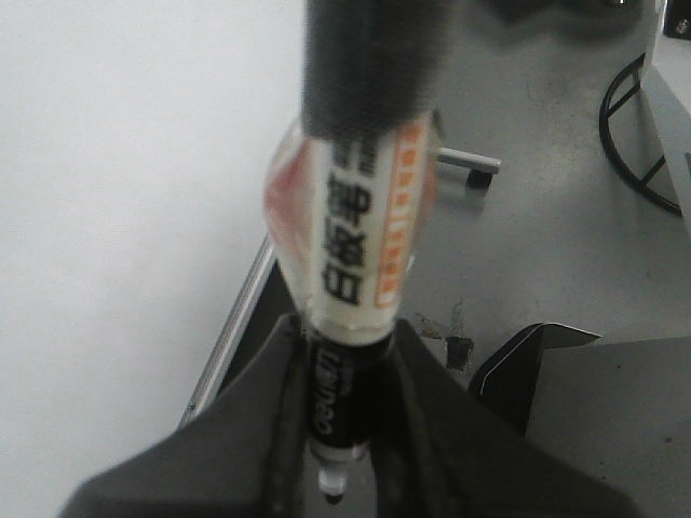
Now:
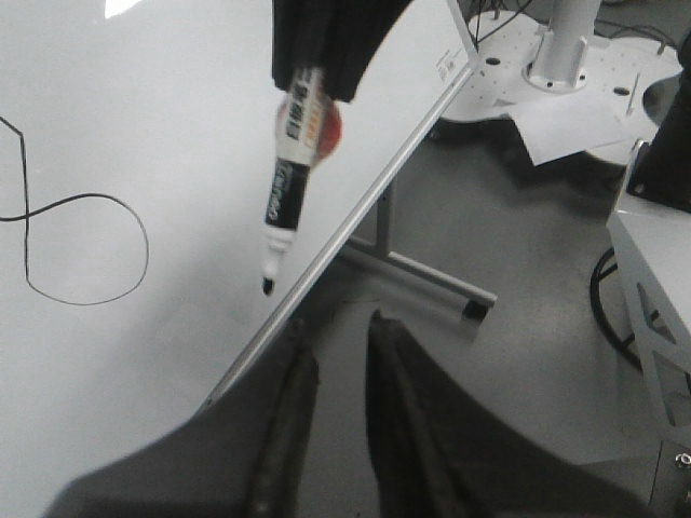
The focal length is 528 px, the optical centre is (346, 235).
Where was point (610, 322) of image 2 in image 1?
[625, 161]
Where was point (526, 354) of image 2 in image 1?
[539, 214]
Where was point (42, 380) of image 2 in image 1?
out of view
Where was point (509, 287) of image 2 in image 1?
[511, 145]
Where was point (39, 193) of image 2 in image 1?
out of view
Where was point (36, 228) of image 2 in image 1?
out of view
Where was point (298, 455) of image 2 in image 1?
on the gripper
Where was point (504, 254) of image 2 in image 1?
[501, 108]
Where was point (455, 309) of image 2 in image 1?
[457, 182]
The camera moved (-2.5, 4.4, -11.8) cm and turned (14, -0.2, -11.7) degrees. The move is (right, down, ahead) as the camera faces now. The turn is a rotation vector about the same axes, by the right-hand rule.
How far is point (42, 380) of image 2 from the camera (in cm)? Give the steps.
Match in image 1: out of view, so can't triangulate
Depth ≈ 36.5 cm
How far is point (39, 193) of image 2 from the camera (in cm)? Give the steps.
Match in image 1: out of view, so can't triangulate
Depth ≈ 36.1 cm
